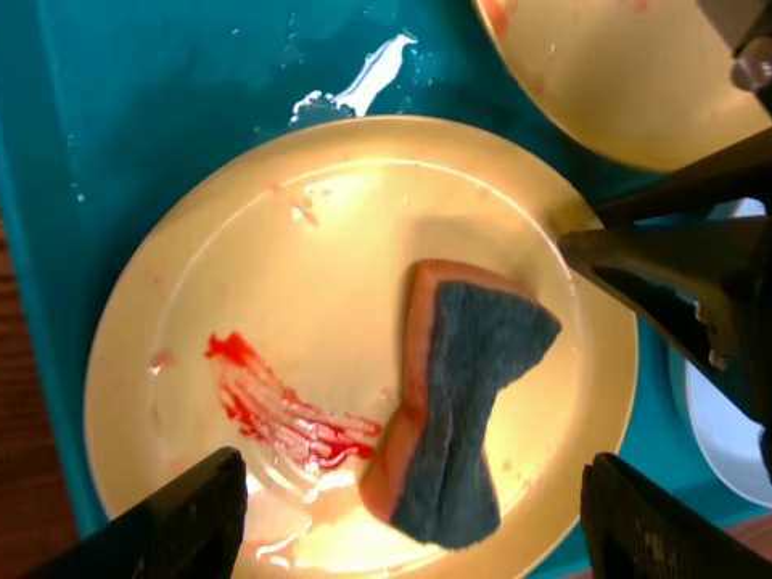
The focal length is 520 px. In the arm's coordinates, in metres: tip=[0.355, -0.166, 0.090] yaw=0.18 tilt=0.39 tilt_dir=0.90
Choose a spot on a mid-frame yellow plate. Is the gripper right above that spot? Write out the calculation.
Mid-frame yellow plate: at (303, 275)
Where the gripper would land: (335, 337)
Gap right in the picture ≈ -0.009 m
Gap up in the picture ≈ 0.022 m
Picture right, in the arm's axes = (cos(yaw), sin(yaw)) = (cos(0.18), sin(0.18)) = (0.984, 0.179)
Picture up, in the arm's axes = (-sin(yaw), cos(yaw)) = (-0.179, 0.984)
Move = gap right · picture right + gap up · picture up = -0.009 · (0.984, 0.179) + 0.022 · (-0.179, 0.984) = (-0.013, 0.020) m
Target = tip + move = (0.355, -0.166) + (-0.013, 0.020) = (0.342, -0.146) m
Distance to move = √((-0.013)² + 0.020²) = 0.024 m
Lined up (within 0.02 m)? 0.024 ≥ 0.02, so no
